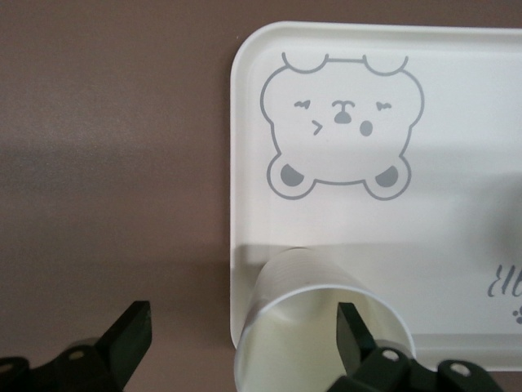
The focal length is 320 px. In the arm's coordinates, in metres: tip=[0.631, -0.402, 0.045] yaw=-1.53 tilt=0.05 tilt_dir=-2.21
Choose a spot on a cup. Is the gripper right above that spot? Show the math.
Cup: pixel (287, 351)
Spot straight below the gripper: (243, 319)
Gap right in the picture ≈ 0.025 m
Gap up in the picture ≈ -0.035 m
Picture right, in the arm's axes = (cos(yaw), sin(yaw)) = (cos(-1.53), sin(-1.53)) = (0.041, -0.999)
Picture up, in the arm's axes = (-sin(yaw), cos(yaw)) = (0.999, 0.041)
Move = gap right × picture right + gap up × picture up = 0.025 × (0.041, -0.999) + (-0.035) × (0.999, 0.041) = (-0.034, -0.026) m
New position = tip + move = (0.631, -0.402) + (-0.034, -0.026) = (0.597, -0.428) m
Distance to move = √((-0.034)² + (-0.026)²) = 0.043 m
Lined up (within 0.02 m)? 0.043 ≥ 0.02, so no
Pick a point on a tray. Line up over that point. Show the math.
Tray: pixel (376, 142)
Spot straight below the gripper: (243, 319)
Gap right in the picture ≈ 0.086 m
Gap up in the picture ≈ 0.092 m
Picture right, in the arm's axes = (cos(yaw), sin(yaw)) = (cos(-1.53), sin(-1.53)) = (0.041, -0.999)
Picture up, in the arm's axes = (-sin(yaw), cos(yaw)) = (0.999, 0.041)
Move = gap right × picture right + gap up × picture up = 0.086 × (0.041, -0.999) + 0.092 × (0.999, 0.041) = (0.095, -0.082) m
New position = tip + move = (0.631, -0.402) + (0.095, -0.082) = (0.726, -0.484) m
Distance to move = √(0.095² + (-0.082)²) = 0.125 m
Lined up to begin with (within 0.02 m)? 0.125 ≥ 0.02, so no
